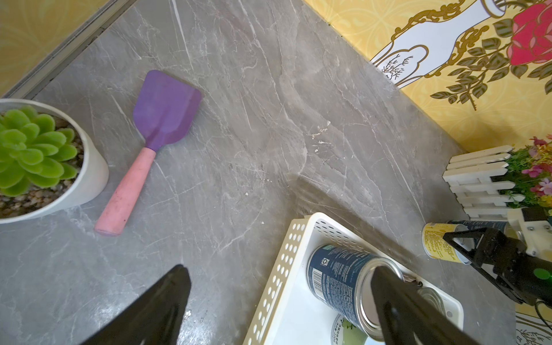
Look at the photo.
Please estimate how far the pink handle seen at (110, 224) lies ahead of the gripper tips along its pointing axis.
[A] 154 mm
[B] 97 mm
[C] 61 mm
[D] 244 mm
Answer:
B
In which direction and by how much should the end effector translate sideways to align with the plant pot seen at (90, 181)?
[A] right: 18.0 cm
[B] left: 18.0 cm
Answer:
B
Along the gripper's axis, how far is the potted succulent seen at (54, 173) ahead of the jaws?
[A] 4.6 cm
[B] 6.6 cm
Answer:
B
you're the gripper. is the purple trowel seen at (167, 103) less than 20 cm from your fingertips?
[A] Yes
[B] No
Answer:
B
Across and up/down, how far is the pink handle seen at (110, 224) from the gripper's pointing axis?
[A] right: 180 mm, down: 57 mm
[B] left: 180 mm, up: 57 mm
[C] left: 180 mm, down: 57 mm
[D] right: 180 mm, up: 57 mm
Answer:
C
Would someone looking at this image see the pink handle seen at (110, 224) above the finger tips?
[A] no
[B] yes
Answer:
B
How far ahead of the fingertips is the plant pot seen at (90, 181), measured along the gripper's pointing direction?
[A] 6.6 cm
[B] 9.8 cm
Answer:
B
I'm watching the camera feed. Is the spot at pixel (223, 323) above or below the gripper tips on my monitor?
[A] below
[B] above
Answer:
A
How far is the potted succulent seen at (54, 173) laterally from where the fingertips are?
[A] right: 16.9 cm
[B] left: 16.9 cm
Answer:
B
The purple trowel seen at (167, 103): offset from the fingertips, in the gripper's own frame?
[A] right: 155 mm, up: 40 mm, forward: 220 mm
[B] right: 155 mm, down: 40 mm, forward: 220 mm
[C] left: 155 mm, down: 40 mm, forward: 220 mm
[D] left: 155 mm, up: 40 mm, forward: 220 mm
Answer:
D
